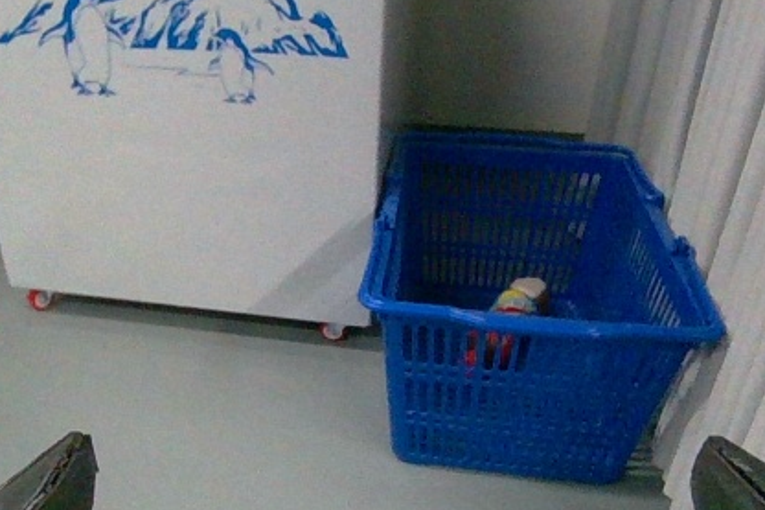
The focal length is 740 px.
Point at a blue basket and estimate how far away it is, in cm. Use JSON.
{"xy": [550, 398], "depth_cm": 75.4}
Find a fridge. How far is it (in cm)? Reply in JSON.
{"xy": [162, 11], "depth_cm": 78.1}
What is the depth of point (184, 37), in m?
0.792
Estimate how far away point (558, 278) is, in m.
1.050
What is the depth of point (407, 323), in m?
0.707
